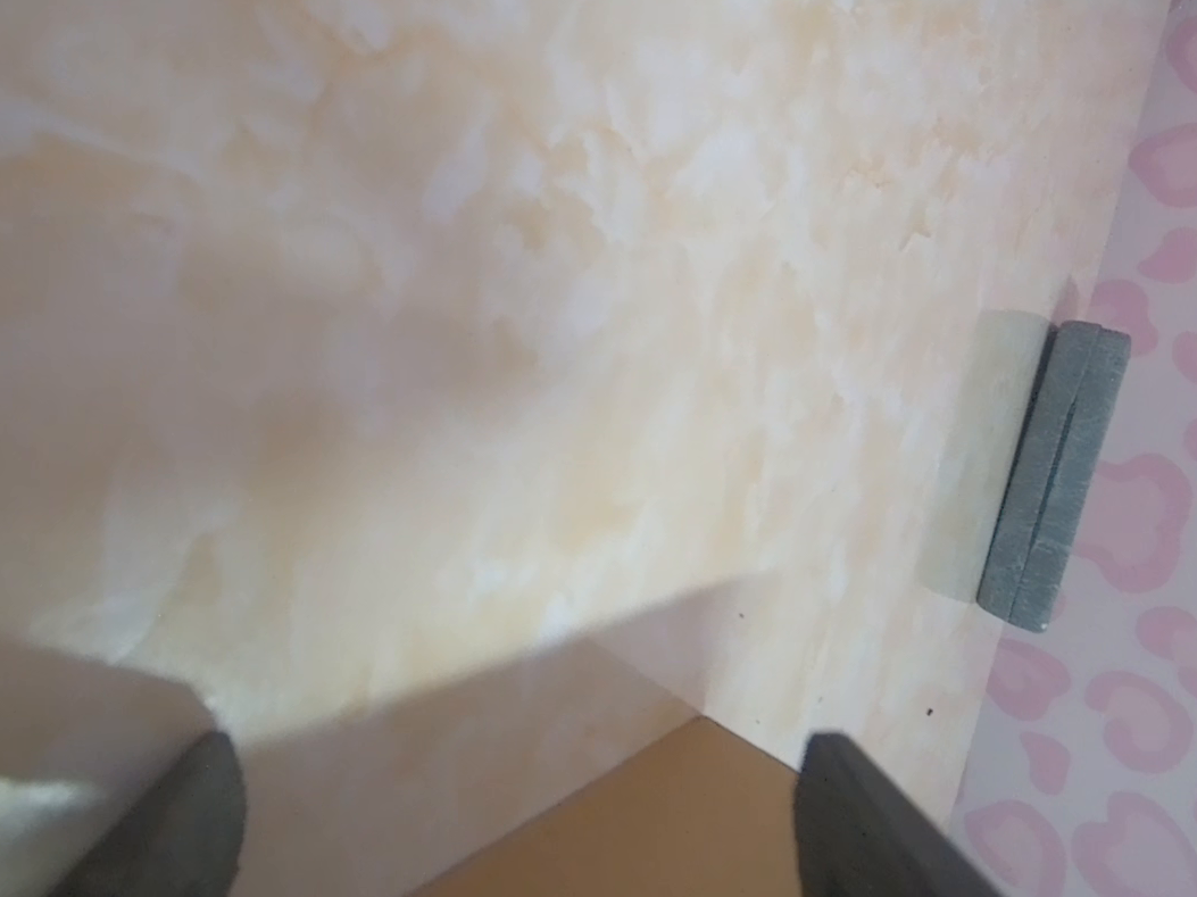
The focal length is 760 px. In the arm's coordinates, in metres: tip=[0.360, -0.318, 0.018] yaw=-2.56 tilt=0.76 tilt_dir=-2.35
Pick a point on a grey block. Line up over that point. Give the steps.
Grey block: at (1055, 474)
Spot straight below the gripper: (373, 660)
Error right in the image: about 0.420 m
Error up in the image: about -0.117 m, after correcting for the viewing angle (in raw pixels, the point is above the landing spot)
Image right, in the arm's axes = (cos(yaw), sin(yaw)) = (cos(-2.56), sin(-2.56)) = (-0.836, -0.549)
Image up, in the arm's axes = (-sin(yaw), cos(yaw)) = (0.549, -0.836)
Move = error right * image right + error up * image up = 0.420 * (-0.836, -0.549) + (-0.117) * (0.549, -0.836) = (-0.415, -0.133) m
Goal = tip + move = (0.360, -0.318) + (-0.415, -0.133) = (-0.055, -0.451) m
Distance to move = sqrt((-0.415)^2 + (-0.133)^2) = 0.436 m
Lined up before moving (within 0.02 m)? 0.436 >= 0.02, so no
